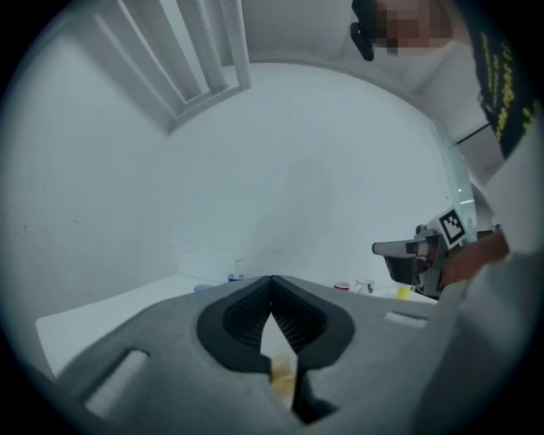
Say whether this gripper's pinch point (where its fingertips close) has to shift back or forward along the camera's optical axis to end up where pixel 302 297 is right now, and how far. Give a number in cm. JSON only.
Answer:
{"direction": "back", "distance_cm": 3.8}

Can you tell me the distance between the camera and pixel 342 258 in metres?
0.546

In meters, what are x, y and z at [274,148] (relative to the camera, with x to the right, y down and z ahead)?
(0.020, -0.358, 0.635)

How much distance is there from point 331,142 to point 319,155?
13.1cm

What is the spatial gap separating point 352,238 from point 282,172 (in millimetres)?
472

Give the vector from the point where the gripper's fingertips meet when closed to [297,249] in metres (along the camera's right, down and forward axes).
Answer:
(0.108, 0.098, 0.452)

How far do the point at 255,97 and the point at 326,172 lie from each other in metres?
0.732

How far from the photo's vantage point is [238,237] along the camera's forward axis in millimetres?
577

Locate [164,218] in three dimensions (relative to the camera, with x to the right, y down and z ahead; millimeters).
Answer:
(-597, 17, 599)

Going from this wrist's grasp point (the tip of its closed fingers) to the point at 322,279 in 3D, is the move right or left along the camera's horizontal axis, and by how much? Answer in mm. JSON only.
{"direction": "right", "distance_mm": 229}

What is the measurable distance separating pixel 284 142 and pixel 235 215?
467 mm

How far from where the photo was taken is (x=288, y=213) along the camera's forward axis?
23.05 inches

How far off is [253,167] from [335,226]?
49.2 centimetres

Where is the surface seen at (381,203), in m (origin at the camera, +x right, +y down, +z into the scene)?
(0.604, -0.067, 0.579)

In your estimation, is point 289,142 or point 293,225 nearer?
point 293,225

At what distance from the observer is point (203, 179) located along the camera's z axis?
0.624 metres

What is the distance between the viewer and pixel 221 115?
0.687 meters

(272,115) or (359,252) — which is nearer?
(359,252)

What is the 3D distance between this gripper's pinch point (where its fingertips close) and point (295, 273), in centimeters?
49.3

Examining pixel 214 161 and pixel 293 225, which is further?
pixel 214 161

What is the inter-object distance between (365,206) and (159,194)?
116.2 centimetres

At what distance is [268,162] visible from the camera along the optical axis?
0.624 m

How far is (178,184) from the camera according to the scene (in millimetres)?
625

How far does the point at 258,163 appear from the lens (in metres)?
0.625

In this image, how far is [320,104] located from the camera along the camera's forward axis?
678mm
